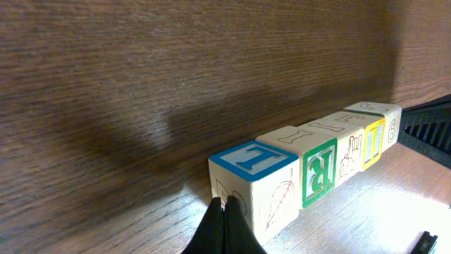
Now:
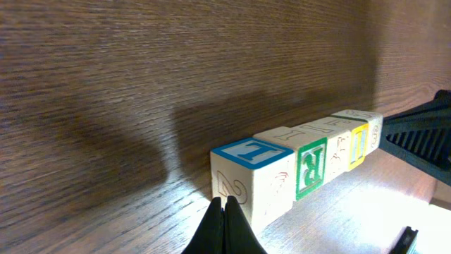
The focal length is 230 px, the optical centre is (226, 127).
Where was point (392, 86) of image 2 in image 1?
[408, 81]
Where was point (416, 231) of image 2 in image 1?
[434, 237]
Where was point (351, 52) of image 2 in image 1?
[360, 43]
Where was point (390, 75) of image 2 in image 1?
[406, 68]
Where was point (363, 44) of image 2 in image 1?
[374, 34]
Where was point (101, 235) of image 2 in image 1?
out of view
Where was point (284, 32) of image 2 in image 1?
[279, 20]
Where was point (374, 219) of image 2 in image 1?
[387, 225]
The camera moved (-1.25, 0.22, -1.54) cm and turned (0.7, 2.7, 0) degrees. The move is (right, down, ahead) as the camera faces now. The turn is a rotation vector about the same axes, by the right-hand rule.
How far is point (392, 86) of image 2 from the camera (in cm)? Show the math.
Match in image 1: (408, 81)
Lens distortion: small
Corrected for the turn = (408, 81) rotated by (-0.7, -2.7, 0) degrees = (391, 85)
Disparity in x = 391 − 392 = -1 px, too small to triangulate
Depth ≈ 27.8 cm
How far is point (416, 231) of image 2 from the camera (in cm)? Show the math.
Match in image 1: (434, 237)
Lens distortion: small
Corrected for the turn = (434, 237) rotated by (-0.7, -2.7, 0) degrees = (416, 236)
Disparity in y = 236 − 231 = 5 px, too small to triangulate
Depth ≈ 52.4 cm
